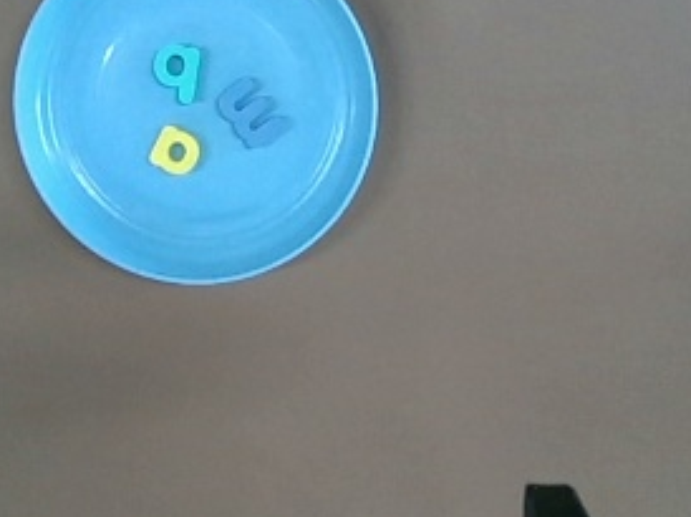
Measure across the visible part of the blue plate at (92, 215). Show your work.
Real size ≈ 19.8 cm
Edge pixels: (13, 103), (379, 103)
Size in the image = 379 - 13 = 366 px
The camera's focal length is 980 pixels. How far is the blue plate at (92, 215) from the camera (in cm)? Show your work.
Depth = focal length * real size / size in the image = 980 * 19.8 / 366 = 53.0 cm
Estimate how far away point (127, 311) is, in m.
0.57
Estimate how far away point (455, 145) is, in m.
0.56
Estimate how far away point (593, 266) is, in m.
0.56
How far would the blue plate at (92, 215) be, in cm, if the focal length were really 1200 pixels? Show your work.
Depth = focal length * real size / size in the image = 1200 * 19.8 / 366 = 64.9 cm
